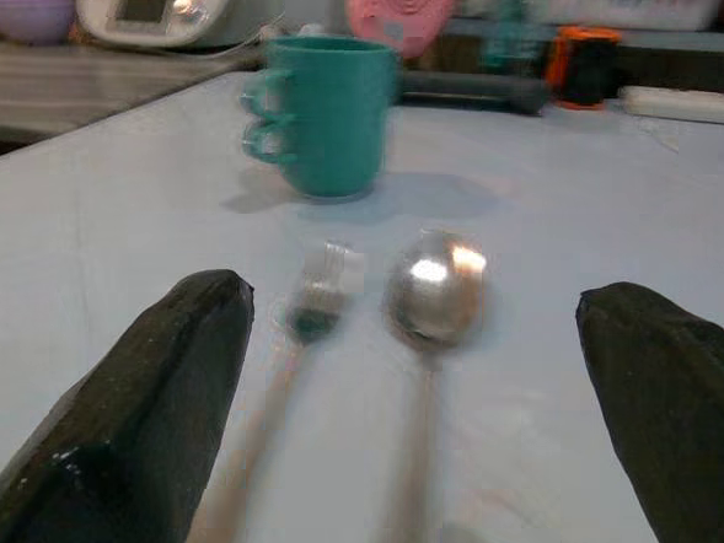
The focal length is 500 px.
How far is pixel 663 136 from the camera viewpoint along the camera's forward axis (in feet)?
1.603

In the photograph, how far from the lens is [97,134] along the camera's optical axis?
445 millimetres

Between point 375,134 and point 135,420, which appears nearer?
point 135,420

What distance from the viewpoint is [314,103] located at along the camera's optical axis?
28.5cm

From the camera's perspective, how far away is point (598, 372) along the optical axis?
0.094 meters

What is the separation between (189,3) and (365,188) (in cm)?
61.6

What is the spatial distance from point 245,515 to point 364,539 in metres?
0.035

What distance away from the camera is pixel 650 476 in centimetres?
7.7

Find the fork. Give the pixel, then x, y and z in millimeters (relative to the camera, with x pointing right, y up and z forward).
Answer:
(293,348), at (-28, -31, 203)

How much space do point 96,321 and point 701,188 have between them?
0.415 m

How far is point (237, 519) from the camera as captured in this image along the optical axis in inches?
5.58

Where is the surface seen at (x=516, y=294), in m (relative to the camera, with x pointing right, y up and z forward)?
(0.075, -0.011, 0.241)

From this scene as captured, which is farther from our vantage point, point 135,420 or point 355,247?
point 355,247

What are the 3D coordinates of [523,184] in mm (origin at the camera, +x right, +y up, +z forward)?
(119, 65, 367)

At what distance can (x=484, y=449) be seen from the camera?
0.165 metres

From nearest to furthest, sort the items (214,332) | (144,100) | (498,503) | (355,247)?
(214,332) → (498,503) → (355,247) → (144,100)

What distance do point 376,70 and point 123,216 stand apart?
17.5 centimetres

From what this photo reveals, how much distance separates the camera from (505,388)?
0.619 ft
